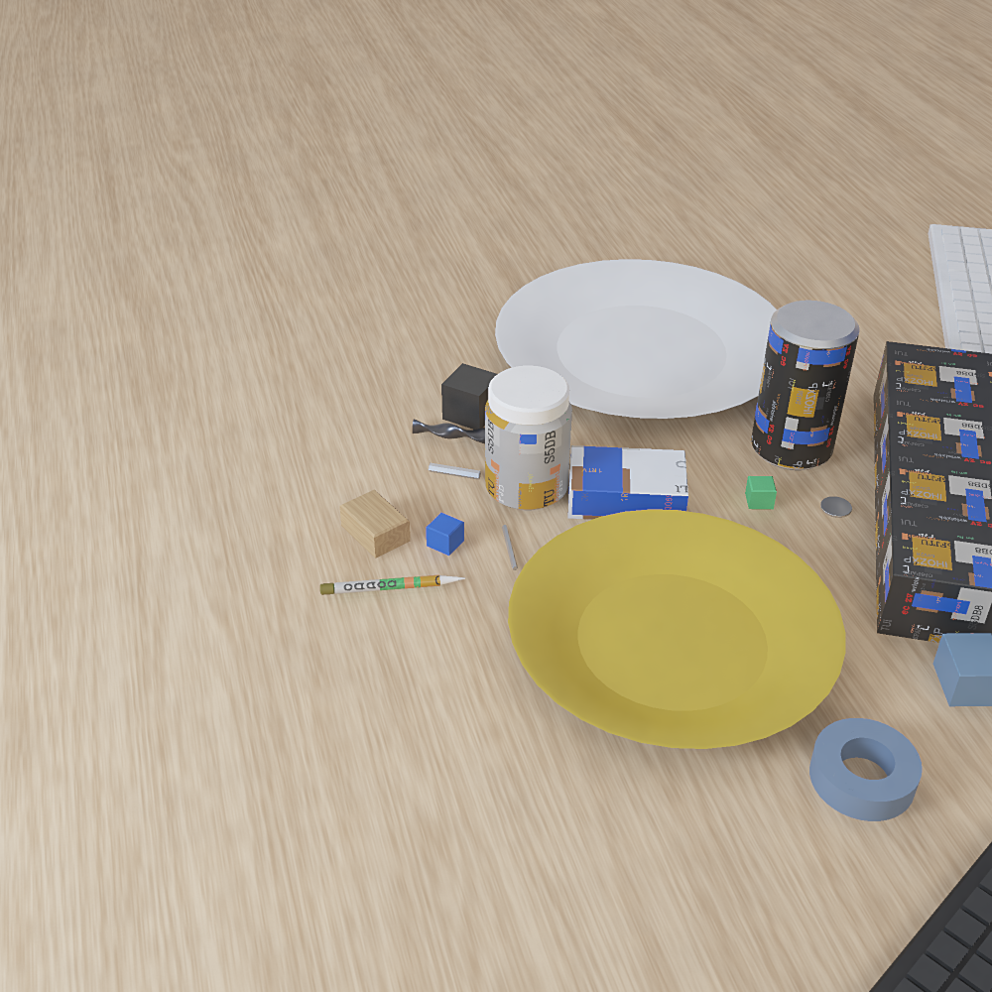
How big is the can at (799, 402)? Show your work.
Real span ~ 13.2 cm
Edge pixels: (786, 468), (819, 302)
Apparent span = sqrt((819 - 786)**2 + (468 - 302)**2) = 169 px
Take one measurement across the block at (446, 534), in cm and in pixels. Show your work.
Real span ~ 3.0 cm
Edge pixels: (426, 526), (463, 541)
Apparent span = sqrt((463 - 426)**2 + (541 - 526)**2) = 40 px
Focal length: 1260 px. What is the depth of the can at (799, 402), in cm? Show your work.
Depth = focal length * real span / apparent span = 1260 * 13.2 / 169 = 98.4 cm
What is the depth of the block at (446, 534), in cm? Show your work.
Depth = focal length * real span / apparent span = 1260 * 3.0 / 40 = 94.5 cm
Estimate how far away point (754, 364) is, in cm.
110.1
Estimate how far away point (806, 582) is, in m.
0.87
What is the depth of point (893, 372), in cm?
101.4
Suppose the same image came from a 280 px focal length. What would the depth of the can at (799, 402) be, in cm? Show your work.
Depth = focal length * real span / apparent span = 280 * 13.2 / 169 = 21.9 cm
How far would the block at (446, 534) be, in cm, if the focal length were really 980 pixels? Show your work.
Depth = focal length * real span / apparent span = 980 * 3.0 / 40 = 73.5 cm
